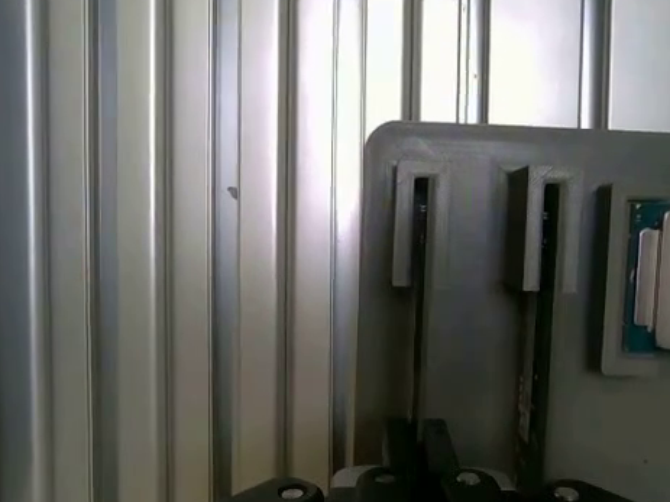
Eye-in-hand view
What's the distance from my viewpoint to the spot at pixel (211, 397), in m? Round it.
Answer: 0.19 m
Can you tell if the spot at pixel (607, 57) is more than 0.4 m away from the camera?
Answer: no
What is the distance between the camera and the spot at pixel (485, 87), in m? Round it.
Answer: 0.18 m
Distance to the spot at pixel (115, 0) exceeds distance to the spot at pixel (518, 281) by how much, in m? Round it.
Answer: 0.03 m
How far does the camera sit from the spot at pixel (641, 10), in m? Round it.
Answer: 0.18 m
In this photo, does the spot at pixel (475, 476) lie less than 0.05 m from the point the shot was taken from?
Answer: no
